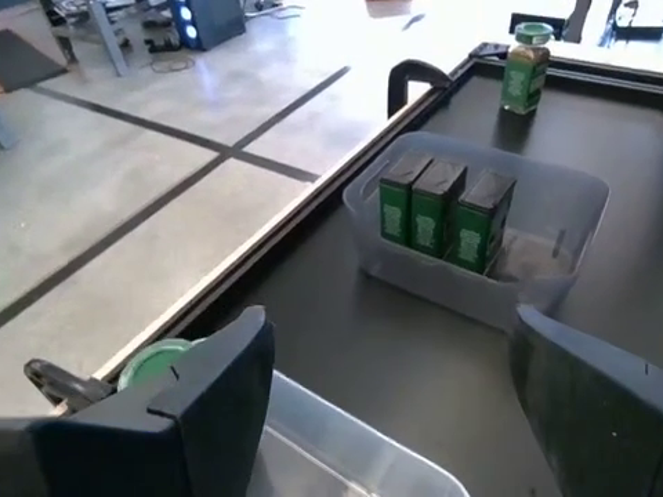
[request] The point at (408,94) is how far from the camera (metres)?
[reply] Around 0.71 metres.
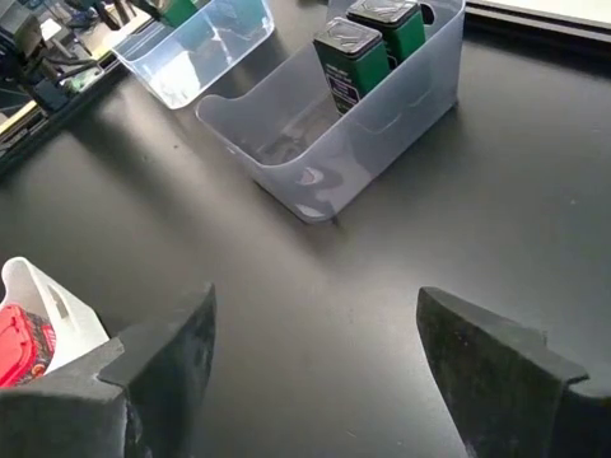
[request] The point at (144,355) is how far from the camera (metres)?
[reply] Around 0.07 metres.
